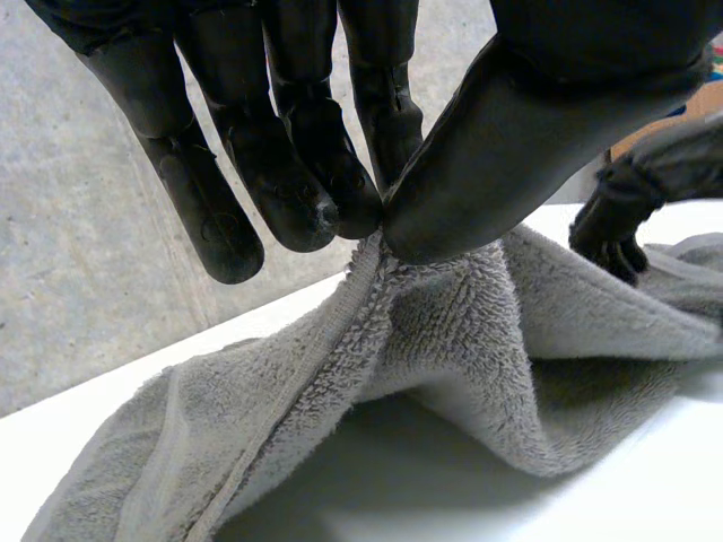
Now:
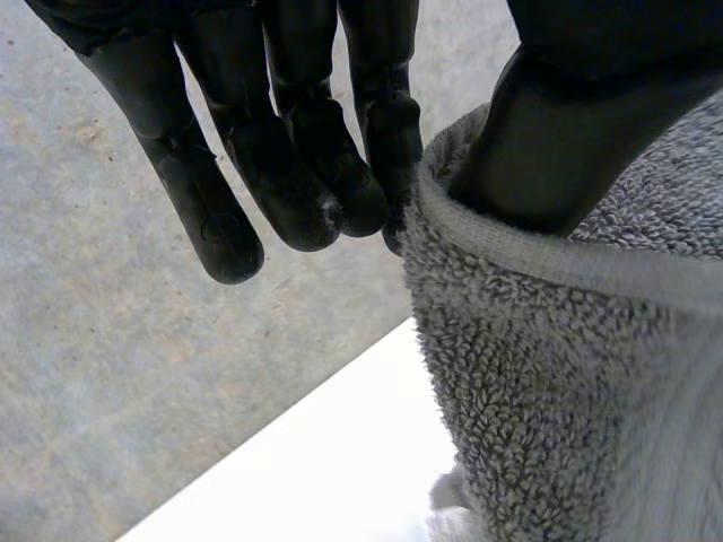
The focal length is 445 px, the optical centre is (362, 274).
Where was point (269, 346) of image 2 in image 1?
[1, 340]
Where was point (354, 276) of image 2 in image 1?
[132, 283]
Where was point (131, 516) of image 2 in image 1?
out of view
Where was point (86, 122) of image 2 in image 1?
out of view
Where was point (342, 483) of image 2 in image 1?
[1, 510]
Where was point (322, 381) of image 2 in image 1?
[63, 389]
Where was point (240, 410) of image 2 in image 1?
out of view
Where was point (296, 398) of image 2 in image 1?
[23, 404]
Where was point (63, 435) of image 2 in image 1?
out of view
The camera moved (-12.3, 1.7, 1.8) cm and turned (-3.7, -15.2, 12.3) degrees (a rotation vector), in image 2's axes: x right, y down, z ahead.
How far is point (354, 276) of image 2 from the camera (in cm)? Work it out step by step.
Same point in image 1: (132, 283)
Lens distortion: small
Corrected for the turn = (132, 283) rotated by (3.7, 15.2, -12.3) degrees = (269, 287)
Shift in x = 269 - 354 = -85 px
Pixels from centre = 269 - 362 = -93 px
Depth = (focal length * move right - pixels from centre * move ahead) / shift = (445 * (-12.3) - (-93) * 1.8) / (-85) = (-5473.5 - (-167.4)) / (-85) = -5306.1 / (-85) = 62.4 cm
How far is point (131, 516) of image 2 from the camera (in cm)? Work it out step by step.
Same point in image 1: out of view, so can't triangulate
Estimated depth ≈ 52.2 cm
